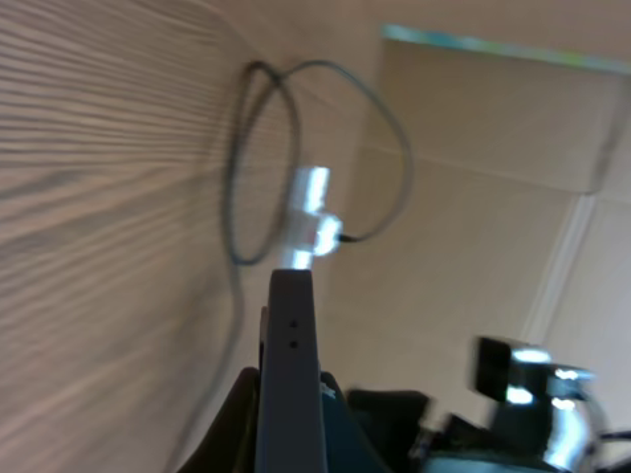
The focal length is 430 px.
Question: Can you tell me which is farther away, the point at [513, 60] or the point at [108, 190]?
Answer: That would be the point at [513, 60].

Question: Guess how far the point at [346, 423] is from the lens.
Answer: 6.9 cm or so.

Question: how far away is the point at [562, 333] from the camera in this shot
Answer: I'd estimate 86.0 cm.

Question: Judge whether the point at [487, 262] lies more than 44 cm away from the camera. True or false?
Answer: true

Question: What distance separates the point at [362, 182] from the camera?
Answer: About 91.4 cm from the camera.

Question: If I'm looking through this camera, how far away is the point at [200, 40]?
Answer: I'd estimate 26.9 cm.

